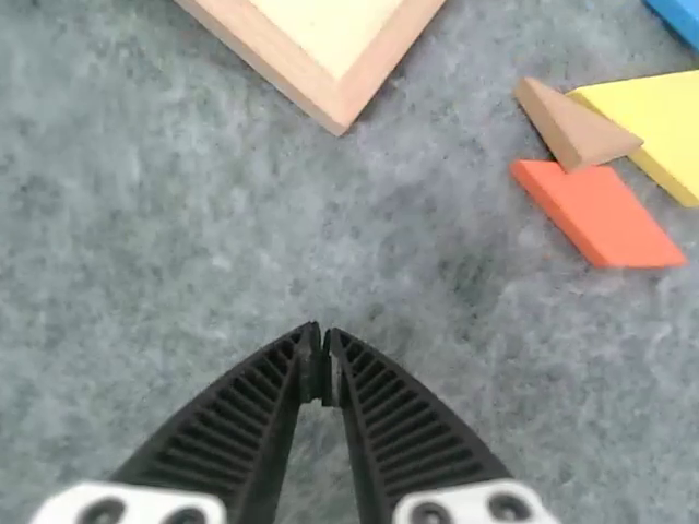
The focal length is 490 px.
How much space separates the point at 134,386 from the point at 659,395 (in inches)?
6.93

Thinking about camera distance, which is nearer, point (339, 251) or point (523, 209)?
point (339, 251)

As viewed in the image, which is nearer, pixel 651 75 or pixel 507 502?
pixel 507 502

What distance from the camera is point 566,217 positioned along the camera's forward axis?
0.535 feet

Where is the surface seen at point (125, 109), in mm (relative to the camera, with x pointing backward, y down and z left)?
(-128, -37, 56)

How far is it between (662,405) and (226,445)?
0.165m

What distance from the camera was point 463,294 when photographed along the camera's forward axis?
0.516 ft

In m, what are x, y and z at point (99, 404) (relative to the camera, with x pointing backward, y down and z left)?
(-0.124, 0.037, 0.061)

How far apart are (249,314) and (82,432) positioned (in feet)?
0.161

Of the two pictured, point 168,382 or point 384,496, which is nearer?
point 384,496

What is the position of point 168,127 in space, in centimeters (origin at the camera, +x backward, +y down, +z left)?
(-13.1, -3.4, 4.6)

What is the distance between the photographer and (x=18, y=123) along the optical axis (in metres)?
0.121

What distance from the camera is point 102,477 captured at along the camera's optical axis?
4.85 inches

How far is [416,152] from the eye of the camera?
0.155 metres

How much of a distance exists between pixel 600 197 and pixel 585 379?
0.062 m

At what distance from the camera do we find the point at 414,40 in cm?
15.0

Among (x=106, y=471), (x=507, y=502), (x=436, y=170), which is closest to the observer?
(x=507, y=502)

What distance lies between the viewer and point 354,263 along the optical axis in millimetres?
146

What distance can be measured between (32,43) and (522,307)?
0.158 metres

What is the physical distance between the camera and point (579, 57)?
175 mm

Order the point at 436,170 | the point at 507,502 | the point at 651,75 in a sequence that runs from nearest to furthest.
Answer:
the point at 507,502
the point at 436,170
the point at 651,75

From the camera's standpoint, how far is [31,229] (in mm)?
121
